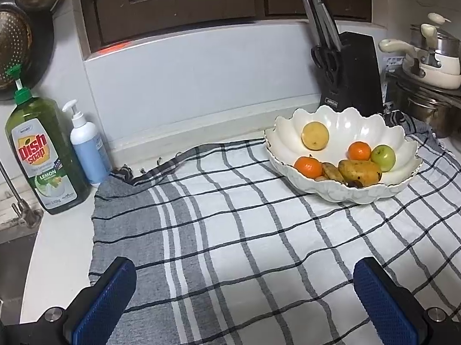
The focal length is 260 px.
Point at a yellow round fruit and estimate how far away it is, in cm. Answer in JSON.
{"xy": [315, 135], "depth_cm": 49.4}
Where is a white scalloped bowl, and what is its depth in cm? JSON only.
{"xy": [402, 146], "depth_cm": 44.4}
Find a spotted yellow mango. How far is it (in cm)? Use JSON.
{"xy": [359, 170], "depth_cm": 40.3}
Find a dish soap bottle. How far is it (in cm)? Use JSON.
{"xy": [44, 154], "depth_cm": 36.8}
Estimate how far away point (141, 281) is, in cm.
31.5
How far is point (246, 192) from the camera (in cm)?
44.8
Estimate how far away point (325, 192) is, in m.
0.36
